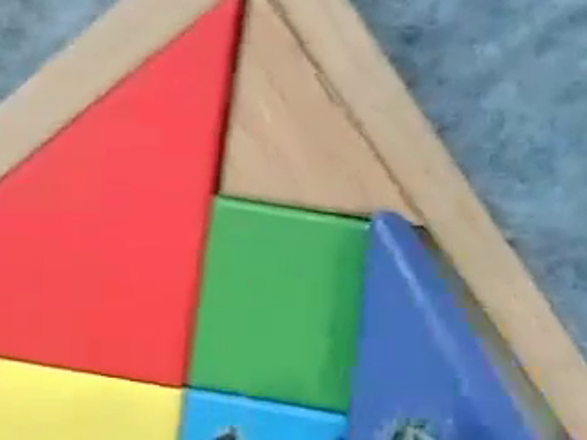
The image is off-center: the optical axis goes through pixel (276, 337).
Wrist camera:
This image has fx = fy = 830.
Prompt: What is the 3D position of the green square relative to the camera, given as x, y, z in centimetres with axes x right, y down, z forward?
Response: (0.1, -1.2, 14.7)

